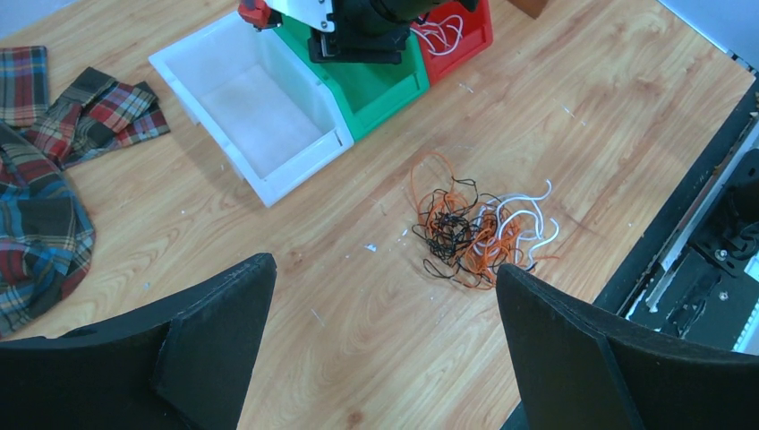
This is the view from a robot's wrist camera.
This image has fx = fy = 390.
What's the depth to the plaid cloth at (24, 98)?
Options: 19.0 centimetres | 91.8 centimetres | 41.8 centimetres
41.8 centimetres
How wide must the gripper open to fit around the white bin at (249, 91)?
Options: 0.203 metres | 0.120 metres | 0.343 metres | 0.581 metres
0.120 metres
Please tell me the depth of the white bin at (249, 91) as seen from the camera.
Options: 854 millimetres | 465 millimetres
465 millimetres
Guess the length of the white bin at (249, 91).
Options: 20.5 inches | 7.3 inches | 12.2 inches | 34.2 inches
7.3 inches
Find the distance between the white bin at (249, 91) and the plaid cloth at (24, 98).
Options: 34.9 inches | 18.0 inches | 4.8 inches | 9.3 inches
9.3 inches
